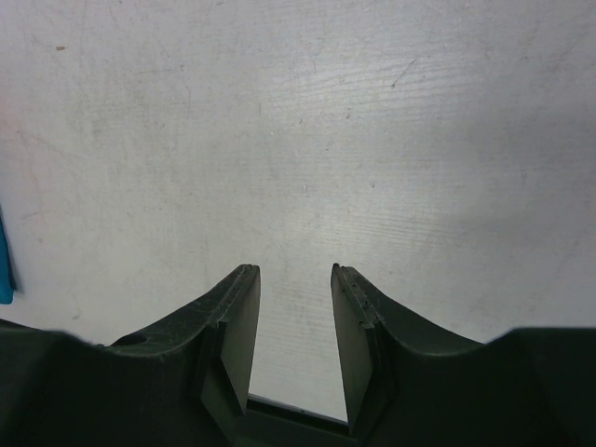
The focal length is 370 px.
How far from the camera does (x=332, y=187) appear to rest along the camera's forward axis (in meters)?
0.279

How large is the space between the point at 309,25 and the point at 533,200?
18.7 centimetres

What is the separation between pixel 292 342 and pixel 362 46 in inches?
9.83

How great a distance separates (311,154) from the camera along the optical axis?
27.8 centimetres

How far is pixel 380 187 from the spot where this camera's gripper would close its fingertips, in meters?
0.139

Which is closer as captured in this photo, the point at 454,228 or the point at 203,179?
the point at 454,228

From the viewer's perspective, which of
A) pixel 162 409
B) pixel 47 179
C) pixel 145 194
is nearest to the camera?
pixel 162 409

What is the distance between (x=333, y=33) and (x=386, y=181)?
0.107m

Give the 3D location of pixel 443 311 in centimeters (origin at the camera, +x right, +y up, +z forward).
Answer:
(10.9, -6.6, 27.1)

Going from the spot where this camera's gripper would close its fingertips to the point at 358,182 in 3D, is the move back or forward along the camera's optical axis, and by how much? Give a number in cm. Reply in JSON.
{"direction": "forward", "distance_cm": 12.0}

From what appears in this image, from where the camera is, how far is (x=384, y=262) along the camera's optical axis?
0.279 meters

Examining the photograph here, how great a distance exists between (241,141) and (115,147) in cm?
14.4

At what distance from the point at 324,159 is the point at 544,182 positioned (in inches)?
5.63

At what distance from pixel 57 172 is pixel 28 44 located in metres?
0.130

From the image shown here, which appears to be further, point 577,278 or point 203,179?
point 203,179

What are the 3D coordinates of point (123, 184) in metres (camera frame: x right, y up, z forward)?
(-0.174, 0.038, 0.367)

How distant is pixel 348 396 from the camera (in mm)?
113

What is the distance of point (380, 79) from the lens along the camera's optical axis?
0.800 ft

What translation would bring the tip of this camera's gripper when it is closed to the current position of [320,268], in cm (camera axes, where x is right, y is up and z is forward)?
(2.3, -1.9, 15.3)

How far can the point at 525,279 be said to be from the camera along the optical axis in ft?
0.794

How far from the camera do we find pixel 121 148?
35.4cm

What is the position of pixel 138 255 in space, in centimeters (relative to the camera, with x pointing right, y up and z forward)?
(-16.7, -3.5, 38.6)

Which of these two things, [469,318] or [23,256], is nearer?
[469,318]

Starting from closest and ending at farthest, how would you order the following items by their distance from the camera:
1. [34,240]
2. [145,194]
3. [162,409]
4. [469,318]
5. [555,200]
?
1. [162,409]
2. [555,200]
3. [469,318]
4. [145,194]
5. [34,240]

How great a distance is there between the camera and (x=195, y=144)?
0.318 metres

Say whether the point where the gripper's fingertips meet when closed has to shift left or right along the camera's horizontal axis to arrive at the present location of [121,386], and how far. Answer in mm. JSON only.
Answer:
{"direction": "left", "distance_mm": 19}

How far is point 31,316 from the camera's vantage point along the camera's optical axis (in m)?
0.507
